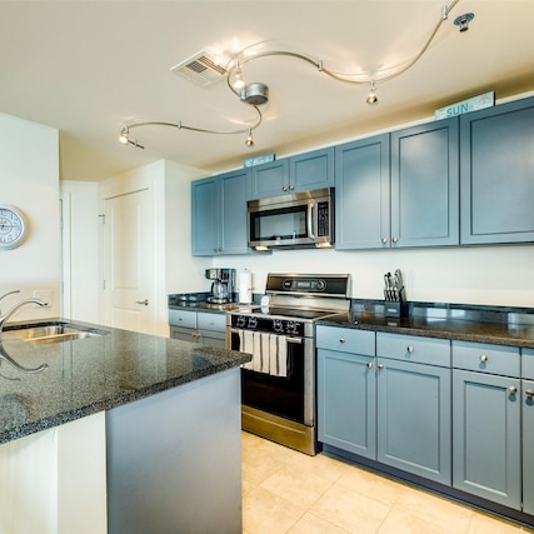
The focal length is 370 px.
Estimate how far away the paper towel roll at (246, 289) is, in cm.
348.4
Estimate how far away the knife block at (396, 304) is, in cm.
263.1
